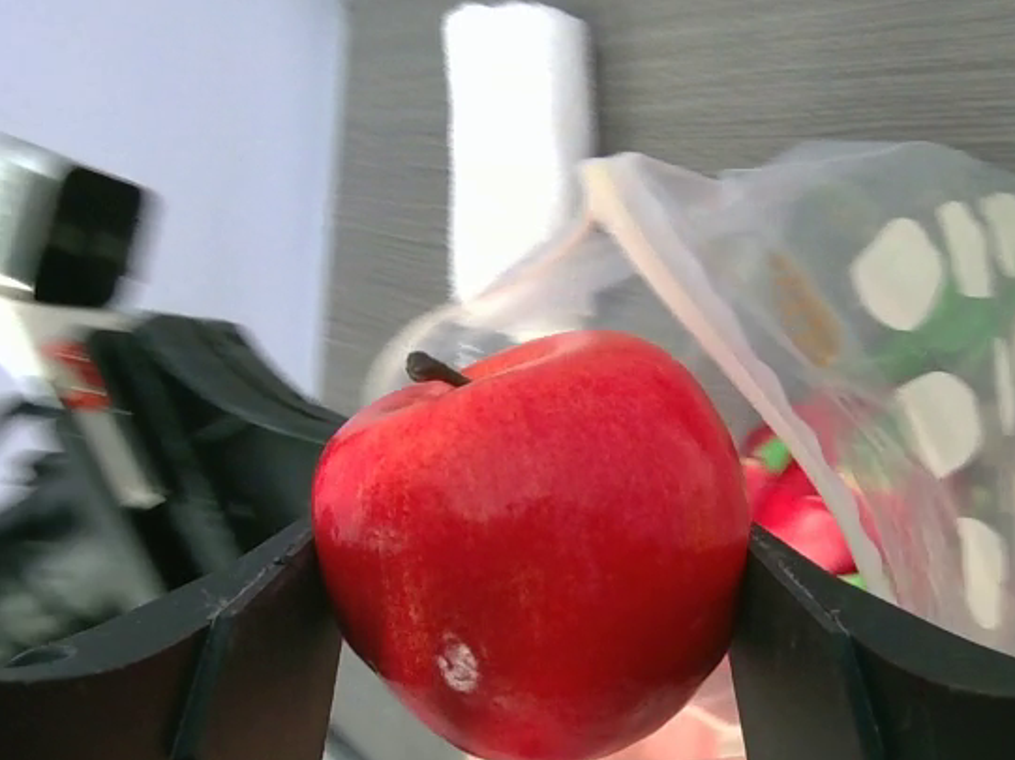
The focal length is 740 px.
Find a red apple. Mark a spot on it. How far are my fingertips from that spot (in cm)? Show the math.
Where the fingertips would meet: at (540, 523), depth: about 14.9 cm
Red apple: at (533, 539), depth: about 10.1 cm
Ahead = object depth - fingertip depth = 10.1 - 14.9 = -4.8 cm
Right of the fingertips: about 0.0 cm
Down from the fingertips: about -0.4 cm
Total distance = sqrt(ahead^2 + right^2 + down^2) = sqrt((-4.8)^2 + 0.0^2 + (-0.4)^2) = 4.8 cm
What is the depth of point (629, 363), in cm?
11.7
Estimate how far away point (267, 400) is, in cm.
21.5
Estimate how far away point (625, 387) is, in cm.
11.2
